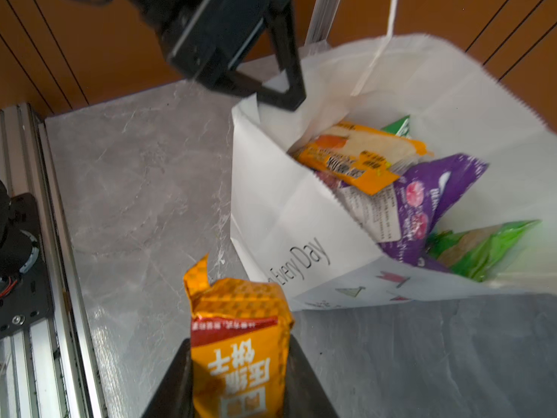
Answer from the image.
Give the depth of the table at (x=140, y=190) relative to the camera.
40.7 centimeters
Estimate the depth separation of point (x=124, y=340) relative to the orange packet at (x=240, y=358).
23.1 centimeters
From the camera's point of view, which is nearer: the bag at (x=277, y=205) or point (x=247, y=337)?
point (x=247, y=337)
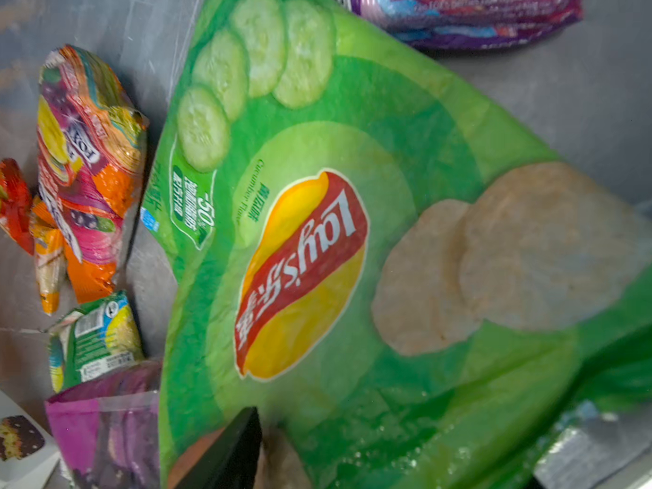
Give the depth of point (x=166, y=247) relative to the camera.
21.9 centimeters
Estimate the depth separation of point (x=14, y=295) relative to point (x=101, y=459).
28.3 centimeters
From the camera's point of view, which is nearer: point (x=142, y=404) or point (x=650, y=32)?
point (x=650, y=32)
